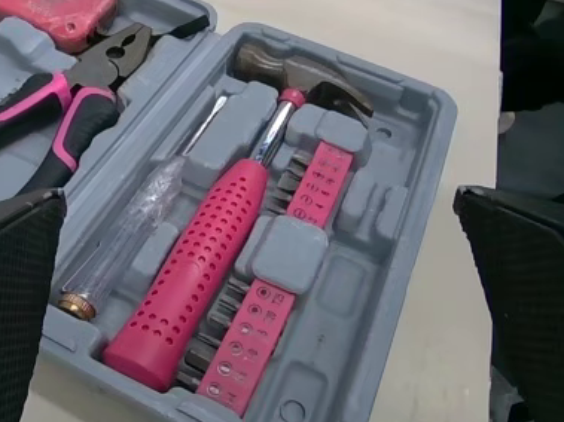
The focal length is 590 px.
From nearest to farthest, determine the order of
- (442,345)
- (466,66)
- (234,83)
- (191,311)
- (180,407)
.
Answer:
(180,407), (191,311), (442,345), (234,83), (466,66)

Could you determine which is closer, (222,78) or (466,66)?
(222,78)

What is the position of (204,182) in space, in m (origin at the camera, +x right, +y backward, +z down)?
(-0.032, -0.241, -0.012)

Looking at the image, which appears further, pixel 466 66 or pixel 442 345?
pixel 466 66

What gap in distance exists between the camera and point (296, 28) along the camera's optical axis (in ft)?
1.084

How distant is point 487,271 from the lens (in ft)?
0.319

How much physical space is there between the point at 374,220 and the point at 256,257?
0.057m

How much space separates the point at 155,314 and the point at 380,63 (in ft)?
0.653

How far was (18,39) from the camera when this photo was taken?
0.266 m

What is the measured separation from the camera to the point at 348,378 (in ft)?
0.654

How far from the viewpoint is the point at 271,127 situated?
265mm

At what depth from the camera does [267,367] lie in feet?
0.671

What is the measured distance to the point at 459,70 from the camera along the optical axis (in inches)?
13.04

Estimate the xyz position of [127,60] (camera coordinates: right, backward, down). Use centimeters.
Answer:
(-7.5, -27.3, -7.4)

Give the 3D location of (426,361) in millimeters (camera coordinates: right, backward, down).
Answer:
(51, -222, 54)

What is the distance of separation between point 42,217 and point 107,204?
0.135 m

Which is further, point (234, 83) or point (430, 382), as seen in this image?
point (234, 83)

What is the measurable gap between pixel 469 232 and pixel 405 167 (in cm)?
17.1

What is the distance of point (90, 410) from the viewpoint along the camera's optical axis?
0.185 metres

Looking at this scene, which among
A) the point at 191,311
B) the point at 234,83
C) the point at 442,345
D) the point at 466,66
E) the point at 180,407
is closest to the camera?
the point at 180,407

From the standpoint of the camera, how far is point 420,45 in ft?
1.118

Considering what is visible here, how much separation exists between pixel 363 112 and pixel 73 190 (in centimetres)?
13.8

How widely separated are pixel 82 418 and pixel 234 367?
0.165ft
